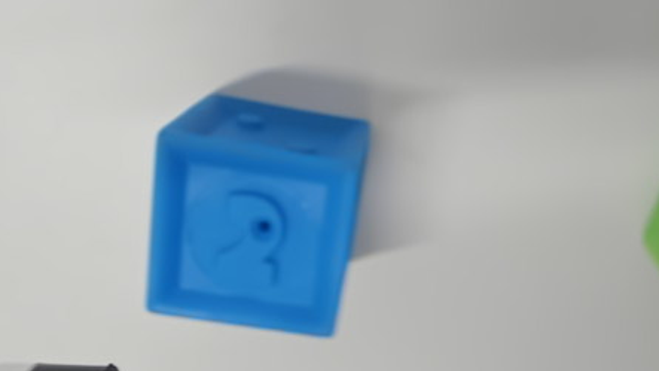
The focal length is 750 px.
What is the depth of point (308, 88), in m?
0.248
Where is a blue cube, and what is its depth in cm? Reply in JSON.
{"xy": [256, 195], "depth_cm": 20.6}
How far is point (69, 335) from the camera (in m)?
0.276
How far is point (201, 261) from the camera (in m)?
0.212
